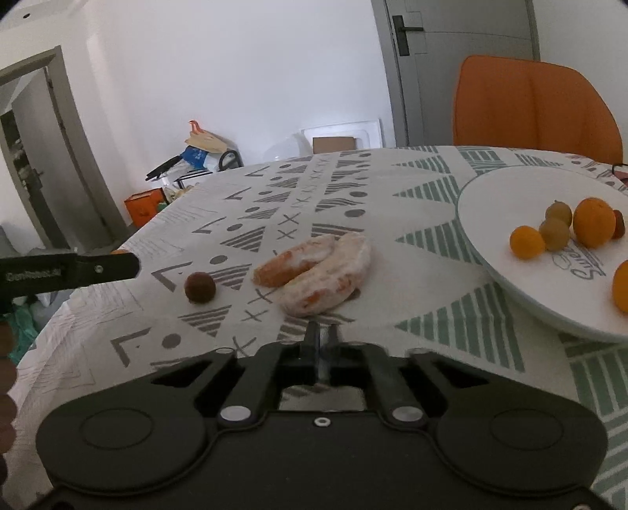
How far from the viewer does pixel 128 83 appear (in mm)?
1604

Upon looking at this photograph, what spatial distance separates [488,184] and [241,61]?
177.7 cm

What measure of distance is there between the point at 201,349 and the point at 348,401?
0.364ft

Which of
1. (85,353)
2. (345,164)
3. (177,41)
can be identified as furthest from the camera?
(177,41)

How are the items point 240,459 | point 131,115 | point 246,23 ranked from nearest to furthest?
point 240,459
point 246,23
point 131,115

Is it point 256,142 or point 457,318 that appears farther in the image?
point 256,142

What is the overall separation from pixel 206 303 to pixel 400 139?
5.160 ft

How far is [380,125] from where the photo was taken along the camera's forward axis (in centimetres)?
149.4

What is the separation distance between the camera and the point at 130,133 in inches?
74.43

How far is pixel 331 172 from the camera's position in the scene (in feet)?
1.278

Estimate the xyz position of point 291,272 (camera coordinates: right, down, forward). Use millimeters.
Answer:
(-24, 10, 222)

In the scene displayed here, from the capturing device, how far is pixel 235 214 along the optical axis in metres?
0.344

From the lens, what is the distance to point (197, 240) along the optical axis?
30.7 cm

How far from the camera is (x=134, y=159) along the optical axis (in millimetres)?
2047

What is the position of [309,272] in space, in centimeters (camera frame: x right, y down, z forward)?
(-0.9, 0.9, 20.5)

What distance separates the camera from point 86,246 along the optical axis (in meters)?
2.388

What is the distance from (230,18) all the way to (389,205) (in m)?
1.811

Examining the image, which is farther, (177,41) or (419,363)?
(177,41)

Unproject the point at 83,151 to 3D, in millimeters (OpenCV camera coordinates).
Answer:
(-2142, -970, 1834)

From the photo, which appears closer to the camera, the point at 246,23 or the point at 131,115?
the point at 246,23

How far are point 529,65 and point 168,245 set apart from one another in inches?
33.91

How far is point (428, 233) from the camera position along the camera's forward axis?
0.235 metres

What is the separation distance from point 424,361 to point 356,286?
0.392 ft
